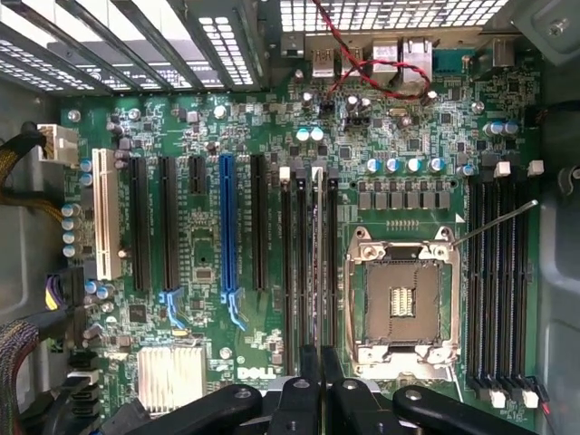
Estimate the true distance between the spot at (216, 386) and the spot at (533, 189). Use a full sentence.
A string stretched from the spot at (216, 386) to the spot at (533, 189) would measure 254 millimeters.
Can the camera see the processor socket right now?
yes
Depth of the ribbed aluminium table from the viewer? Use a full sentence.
I can't spot any ribbed aluminium table.
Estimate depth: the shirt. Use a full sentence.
I'd need a view that shows the shirt, and this one doesn't.
